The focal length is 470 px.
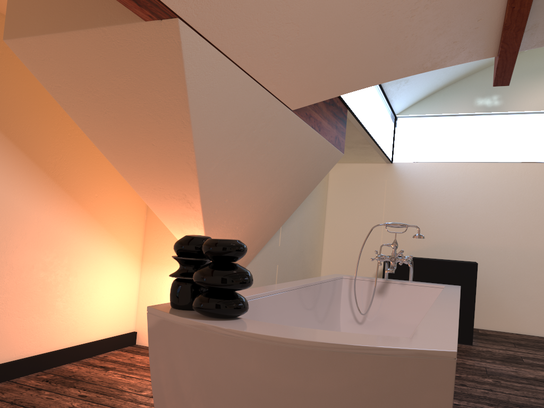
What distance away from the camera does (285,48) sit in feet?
6.41

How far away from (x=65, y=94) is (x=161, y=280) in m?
1.76

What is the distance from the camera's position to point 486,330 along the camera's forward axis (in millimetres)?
5347

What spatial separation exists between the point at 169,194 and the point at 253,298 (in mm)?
1024

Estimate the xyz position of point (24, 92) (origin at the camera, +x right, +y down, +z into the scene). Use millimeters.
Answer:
(-1340, -704, 2545)

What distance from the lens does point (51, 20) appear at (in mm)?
1740

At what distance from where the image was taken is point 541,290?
5184mm

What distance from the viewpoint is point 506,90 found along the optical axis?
5.49 m

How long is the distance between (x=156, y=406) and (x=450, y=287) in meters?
1.99

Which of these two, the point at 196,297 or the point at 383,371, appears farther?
the point at 196,297

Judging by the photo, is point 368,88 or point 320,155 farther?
point 368,88

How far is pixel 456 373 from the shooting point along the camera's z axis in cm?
336

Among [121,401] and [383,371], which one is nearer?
[383,371]

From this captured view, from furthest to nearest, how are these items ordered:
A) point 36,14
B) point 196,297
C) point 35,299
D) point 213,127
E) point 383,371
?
point 35,299 → point 213,127 → point 36,14 → point 196,297 → point 383,371

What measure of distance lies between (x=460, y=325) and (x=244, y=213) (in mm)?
2631

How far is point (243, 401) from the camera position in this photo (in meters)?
1.09

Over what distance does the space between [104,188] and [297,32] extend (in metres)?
1.83

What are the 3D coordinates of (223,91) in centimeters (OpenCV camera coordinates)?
(-20, -55, 197)

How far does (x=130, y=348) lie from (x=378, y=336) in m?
2.72

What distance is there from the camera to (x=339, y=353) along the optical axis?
39.4 inches

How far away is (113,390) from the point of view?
2.52 meters

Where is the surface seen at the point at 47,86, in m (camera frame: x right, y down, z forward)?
(-0.96, -0.58, 2.00)

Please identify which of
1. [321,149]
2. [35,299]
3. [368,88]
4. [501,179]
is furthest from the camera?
[501,179]
